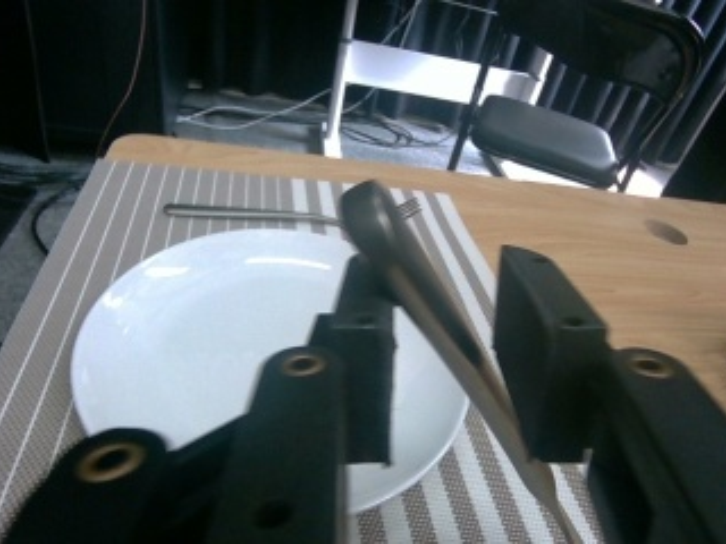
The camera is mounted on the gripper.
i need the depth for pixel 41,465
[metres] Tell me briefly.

Pixel 41,465 sits 0.215 m from the camera.

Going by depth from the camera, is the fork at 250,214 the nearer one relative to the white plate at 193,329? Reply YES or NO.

NO.

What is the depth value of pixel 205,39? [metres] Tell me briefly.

Relative to the camera, pixel 205,39 sits at a depth of 1.954 m.

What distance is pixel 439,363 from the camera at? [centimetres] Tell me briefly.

Seen from the camera, pixel 439,363 lies at a depth of 28.4 cm.

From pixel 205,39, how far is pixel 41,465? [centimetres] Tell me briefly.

The straight-line distance between pixel 205,39 and pixel 41,465 is 205.3 cm.

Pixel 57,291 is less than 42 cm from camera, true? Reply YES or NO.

YES.

